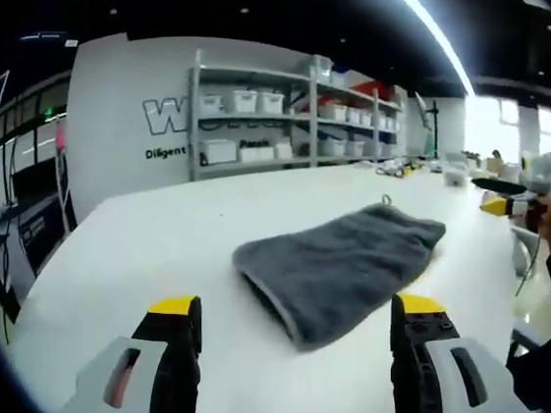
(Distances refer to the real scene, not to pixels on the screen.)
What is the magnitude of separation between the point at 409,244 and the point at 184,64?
128.09 inches

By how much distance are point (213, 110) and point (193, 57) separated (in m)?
1.105

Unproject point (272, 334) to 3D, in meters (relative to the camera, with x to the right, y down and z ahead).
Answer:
(-0.005, 0.127, 0.180)

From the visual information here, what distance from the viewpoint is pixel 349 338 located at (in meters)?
0.162

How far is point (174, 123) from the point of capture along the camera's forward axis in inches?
96.67

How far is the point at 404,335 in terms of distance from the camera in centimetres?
6.1

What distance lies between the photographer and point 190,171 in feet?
8.847

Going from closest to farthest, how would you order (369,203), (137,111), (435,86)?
(369,203) < (137,111) < (435,86)

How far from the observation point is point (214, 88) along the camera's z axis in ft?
8.304

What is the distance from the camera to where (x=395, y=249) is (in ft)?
0.820

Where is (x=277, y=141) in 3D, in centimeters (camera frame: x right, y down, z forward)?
(2.1, -103.5, 322.1)

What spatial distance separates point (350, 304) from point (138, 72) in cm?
325.2

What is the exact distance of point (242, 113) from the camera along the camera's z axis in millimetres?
2197

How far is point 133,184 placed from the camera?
91.57 inches

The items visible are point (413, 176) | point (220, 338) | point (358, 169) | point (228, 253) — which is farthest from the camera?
point (358, 169)

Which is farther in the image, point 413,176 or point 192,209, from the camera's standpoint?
point 413,176

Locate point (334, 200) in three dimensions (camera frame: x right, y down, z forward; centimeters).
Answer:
(17.7, -1.8, 60.8)

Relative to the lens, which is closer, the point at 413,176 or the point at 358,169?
the point at 413,176

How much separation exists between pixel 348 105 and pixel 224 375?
15.198 feet

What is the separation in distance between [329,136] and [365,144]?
87.7 centimetres

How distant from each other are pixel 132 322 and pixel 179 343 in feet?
0.623

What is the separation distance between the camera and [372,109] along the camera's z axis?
3887mm

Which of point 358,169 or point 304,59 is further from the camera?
point 304,59
